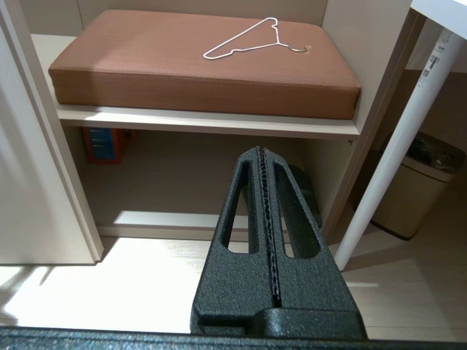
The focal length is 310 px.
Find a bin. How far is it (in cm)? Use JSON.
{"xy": [432, 163], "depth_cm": 83.3}
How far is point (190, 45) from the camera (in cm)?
77.8
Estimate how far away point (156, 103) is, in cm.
71.4
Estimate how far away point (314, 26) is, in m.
0.959
